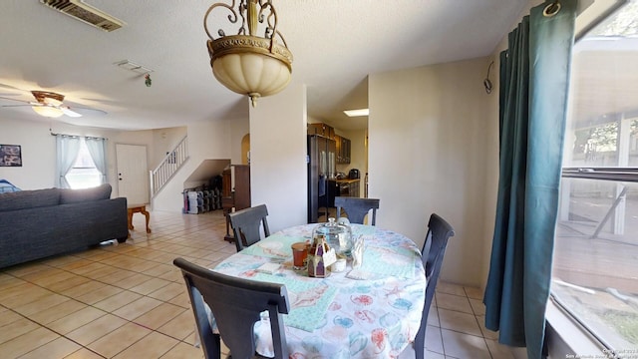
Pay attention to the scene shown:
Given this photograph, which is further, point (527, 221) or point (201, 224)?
point (201, 224)

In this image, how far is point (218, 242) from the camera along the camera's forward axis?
3916 mm

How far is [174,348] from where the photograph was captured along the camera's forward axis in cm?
165

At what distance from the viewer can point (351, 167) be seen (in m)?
7.08

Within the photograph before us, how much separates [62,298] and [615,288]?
13.2ft

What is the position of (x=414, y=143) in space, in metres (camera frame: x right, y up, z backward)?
(1.05, 0.40, -2.60)

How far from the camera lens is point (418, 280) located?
42.1 inches

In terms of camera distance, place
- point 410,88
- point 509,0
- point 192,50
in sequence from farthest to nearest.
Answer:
point 410,88, point 192,50, point 509,0

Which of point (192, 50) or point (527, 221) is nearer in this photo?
point (527, 221)

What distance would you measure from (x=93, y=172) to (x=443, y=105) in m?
8.76

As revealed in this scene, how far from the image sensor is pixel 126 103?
13.4 feet

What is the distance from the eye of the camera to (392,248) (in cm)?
149

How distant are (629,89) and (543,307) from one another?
3.37 feet

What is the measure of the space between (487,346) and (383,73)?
2.66 meters

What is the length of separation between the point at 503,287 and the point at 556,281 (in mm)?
293

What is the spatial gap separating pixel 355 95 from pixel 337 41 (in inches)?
61.8

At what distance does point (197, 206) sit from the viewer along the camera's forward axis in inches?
246

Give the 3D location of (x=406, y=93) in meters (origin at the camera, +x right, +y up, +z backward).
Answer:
(0.97, 0.96, -2.62)

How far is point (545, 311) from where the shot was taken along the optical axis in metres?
1.16

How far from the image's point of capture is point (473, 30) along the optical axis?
6.12ft

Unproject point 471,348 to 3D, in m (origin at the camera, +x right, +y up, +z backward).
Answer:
(1.07, -1.18, -1.65)

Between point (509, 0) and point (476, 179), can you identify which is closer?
point (509, 0)

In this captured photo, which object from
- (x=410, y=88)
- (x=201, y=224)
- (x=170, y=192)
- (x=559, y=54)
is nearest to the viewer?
(x=559, y=54)
